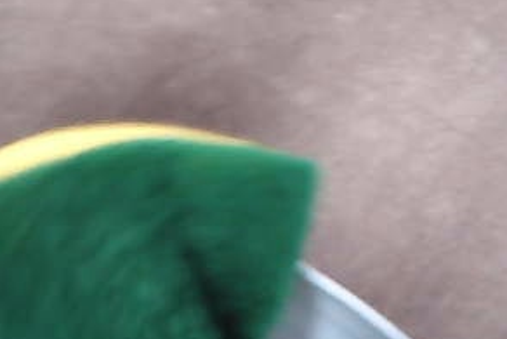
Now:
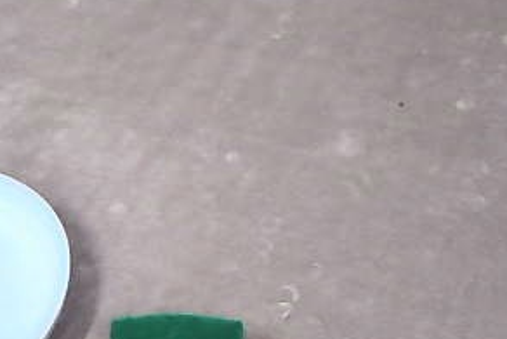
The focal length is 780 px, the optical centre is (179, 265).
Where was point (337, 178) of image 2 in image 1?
out of view
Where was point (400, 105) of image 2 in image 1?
out of view
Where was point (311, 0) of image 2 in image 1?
out of view
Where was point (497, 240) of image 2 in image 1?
out of view
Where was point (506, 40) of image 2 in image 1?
out of view
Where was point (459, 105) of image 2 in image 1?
out of view
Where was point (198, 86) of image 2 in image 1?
out of view
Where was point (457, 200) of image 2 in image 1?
out of view
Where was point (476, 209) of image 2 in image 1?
out of view
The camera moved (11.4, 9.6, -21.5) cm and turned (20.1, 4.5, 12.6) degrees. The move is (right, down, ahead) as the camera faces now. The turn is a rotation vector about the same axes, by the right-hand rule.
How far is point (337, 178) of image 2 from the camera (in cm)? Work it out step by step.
In image 1: out of view, so can't triangulate
Estimated depth ≈ 49.3 cm
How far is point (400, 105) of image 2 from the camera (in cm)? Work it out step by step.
In image 1: out of view, so can't triangulate
Estimated depth ≈ 53.1 cm
